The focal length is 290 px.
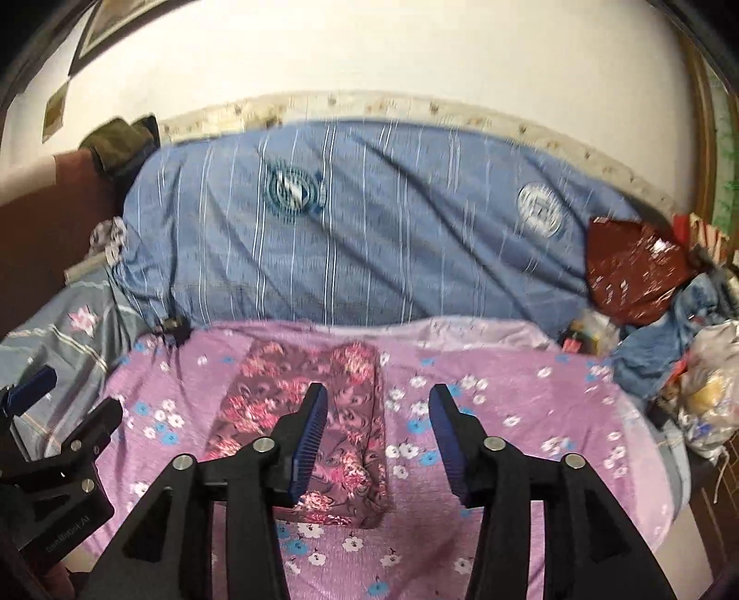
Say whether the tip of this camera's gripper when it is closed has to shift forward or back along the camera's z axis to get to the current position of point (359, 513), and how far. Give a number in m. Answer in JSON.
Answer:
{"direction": "forward", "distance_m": 0.108}

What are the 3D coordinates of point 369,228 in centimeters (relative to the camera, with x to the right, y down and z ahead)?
(-1.0, -17.4, 54.3)

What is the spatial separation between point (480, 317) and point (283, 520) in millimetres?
514

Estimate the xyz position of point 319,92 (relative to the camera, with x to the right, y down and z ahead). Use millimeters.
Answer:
(-162, -665, 637)

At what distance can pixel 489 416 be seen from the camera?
0.39 meters

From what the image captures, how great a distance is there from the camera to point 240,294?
0.55 m

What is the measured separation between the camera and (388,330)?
552mm

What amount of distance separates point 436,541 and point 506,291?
49.9 centimetres

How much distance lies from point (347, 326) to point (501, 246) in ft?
1.19

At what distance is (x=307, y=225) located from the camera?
0.54 metres

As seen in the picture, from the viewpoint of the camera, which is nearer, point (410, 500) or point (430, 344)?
point (410, 500)

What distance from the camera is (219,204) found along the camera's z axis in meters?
0.52

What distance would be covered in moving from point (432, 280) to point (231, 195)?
1.546 ft

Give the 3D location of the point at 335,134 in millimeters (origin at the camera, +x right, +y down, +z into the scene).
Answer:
(-85, -400, 525)

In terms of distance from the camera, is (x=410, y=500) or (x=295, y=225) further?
(x=295, y=225)

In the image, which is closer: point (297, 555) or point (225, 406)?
point (297, 555)

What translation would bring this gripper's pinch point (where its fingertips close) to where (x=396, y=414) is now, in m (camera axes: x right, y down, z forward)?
(0.031, 0.102, 0.255)

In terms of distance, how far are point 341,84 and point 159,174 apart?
0.57 metres

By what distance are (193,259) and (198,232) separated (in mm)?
63

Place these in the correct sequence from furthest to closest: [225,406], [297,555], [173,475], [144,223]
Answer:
1. [144,223]
2. [225,406]
3. [297,555]
4. [173,475]

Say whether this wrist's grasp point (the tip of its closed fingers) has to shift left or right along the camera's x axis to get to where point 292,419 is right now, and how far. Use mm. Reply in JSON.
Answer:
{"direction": "left", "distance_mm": 29}

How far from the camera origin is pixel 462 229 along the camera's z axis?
0.53 meters

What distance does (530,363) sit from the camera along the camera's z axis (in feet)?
1.50

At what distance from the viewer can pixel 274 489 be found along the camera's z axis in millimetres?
62

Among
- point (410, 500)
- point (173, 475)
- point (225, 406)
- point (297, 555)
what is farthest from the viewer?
point (225, 406)

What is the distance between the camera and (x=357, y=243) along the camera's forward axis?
545 mm

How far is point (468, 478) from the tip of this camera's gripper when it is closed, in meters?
0.07
